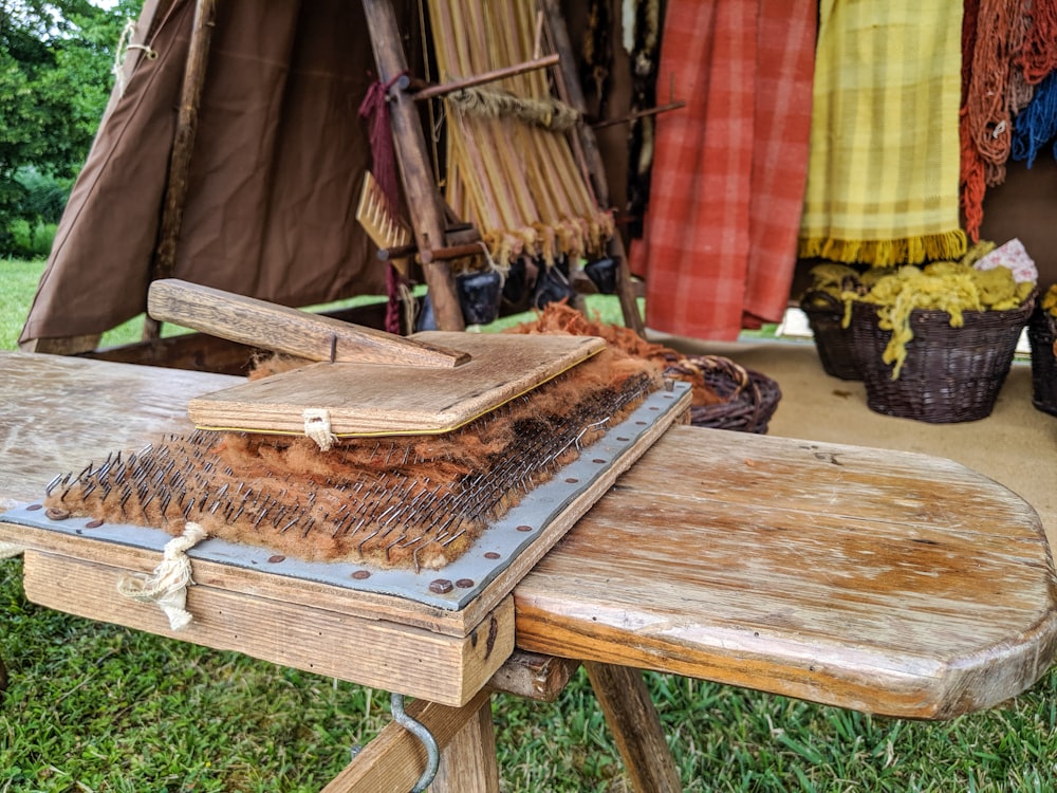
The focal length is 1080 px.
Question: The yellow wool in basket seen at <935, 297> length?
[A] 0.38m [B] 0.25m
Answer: [A]

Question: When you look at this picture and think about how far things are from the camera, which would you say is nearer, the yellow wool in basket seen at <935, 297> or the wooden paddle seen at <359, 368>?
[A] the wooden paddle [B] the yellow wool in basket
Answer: [A]

